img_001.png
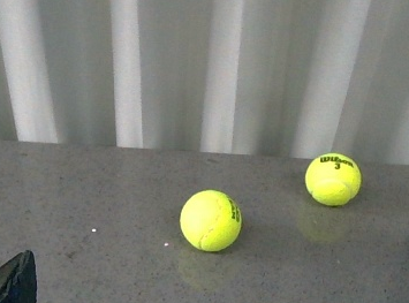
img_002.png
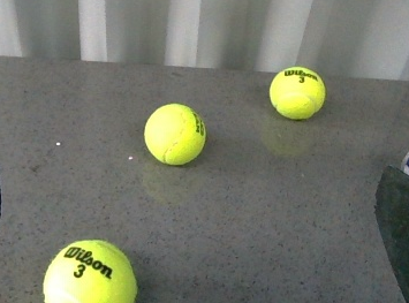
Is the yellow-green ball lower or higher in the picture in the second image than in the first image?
Higher.
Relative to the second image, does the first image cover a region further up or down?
Up.
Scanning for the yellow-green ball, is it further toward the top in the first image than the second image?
No.
